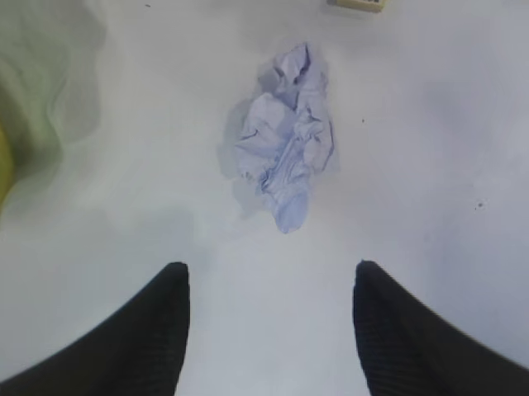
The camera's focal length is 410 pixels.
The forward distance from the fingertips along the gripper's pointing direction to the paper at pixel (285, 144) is 148mm.
